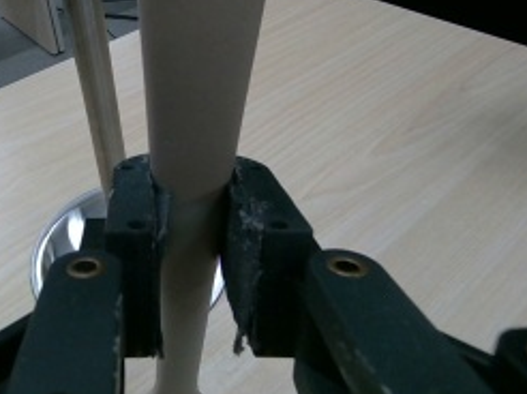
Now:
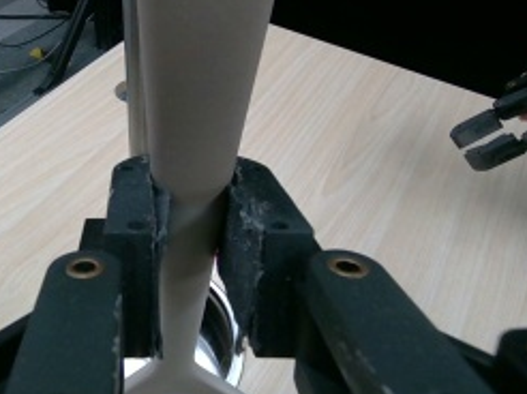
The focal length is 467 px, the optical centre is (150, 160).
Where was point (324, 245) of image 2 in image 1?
[357, 201]
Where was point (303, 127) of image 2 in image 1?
[370, 89]
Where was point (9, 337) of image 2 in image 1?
on the gripper
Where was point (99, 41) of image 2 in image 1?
hidden
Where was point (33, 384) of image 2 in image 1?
on the gripper
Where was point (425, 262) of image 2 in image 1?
[486, 238]
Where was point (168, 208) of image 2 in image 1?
on the gripper
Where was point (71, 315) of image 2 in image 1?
on the gripper
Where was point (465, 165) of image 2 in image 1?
out of view
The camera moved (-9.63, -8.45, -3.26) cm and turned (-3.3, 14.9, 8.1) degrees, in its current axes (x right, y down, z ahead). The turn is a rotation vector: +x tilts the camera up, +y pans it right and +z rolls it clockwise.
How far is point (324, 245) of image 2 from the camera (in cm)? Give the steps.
Same point in image 1: (357, 201)
Lens distortion: small
Corrected for the turn = (357, 201) rotated by (3.3, -14.9, -8.1) degrees = (226, 153)
Disparity in x = 226 − 324 = -98 px
Pixels from centre = 226 − 150 = 76 px
Depth = (focal length × move right − pixels from centre × move ahead) ÷ disparity = (467 × (-9.63) − 76 × (-3.26)) ÷ (-98) = (-4497.21 − (-247.76)) ÷ (-98) = -4249.45 ÷ (-98) = 43.4 cm
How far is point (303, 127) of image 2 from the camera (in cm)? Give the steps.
Same point in image 1: (370, 89)
Lens distortion: small
Corrected for the turn = (370, 89) rotated by (3.3, -14.9, -8.1) degrees = (224, 48)
Disparity in x = 224 − 303 = -79 px
Pixels from centre = 224 − 150 = 74 px
Depth = (focal length × move right − pixels from centre × move ahead) ÷ disparity = (467 × (-9.63) − 74 × (-3.26)) ÷ (-79) = (-4497.21 − (-241.24)) ÷ (-79) = -4255.97 ÷ (-79) = 53.9 cm
